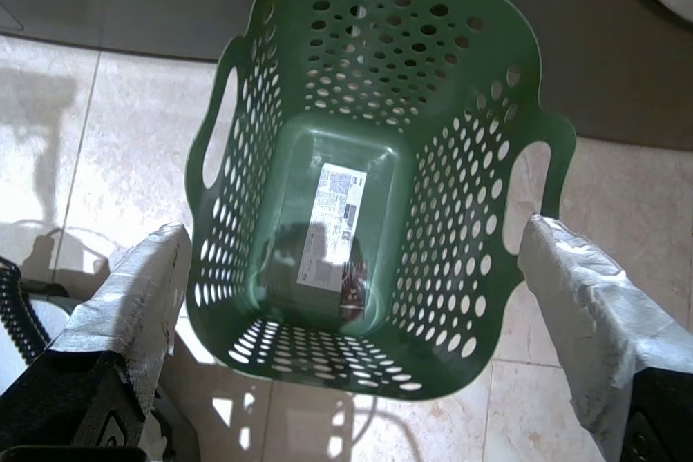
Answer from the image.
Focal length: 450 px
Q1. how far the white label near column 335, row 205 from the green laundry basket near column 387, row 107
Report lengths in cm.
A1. Roughly 16.6 cm

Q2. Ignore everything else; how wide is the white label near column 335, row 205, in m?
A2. Roughly 0.072 m

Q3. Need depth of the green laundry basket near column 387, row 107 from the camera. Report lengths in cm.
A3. Roughly 63.0 cm

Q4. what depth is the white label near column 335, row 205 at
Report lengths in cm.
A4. Roughly 70.2 cm

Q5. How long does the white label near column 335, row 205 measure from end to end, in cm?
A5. Roughly 19.3 cm

